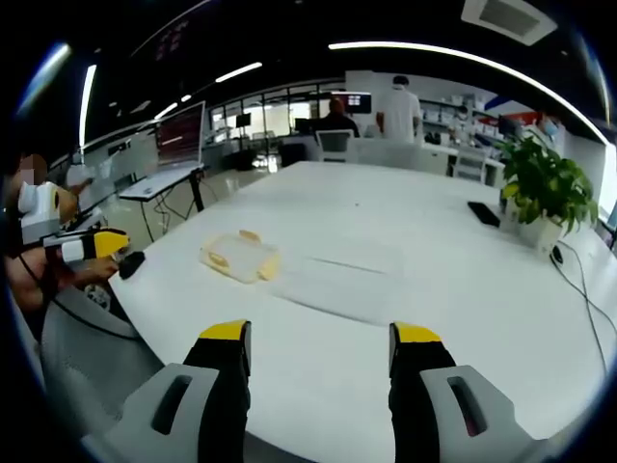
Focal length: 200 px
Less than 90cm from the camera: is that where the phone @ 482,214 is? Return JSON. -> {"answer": true}
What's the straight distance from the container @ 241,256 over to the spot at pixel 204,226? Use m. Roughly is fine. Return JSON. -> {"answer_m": 0.23}
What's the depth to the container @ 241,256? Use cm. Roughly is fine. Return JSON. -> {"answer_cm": 40}
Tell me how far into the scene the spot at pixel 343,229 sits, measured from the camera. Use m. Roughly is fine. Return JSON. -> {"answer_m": 0.48}
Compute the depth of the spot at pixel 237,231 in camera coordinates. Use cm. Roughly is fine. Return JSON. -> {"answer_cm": 49}
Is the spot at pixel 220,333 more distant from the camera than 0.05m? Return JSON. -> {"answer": true}
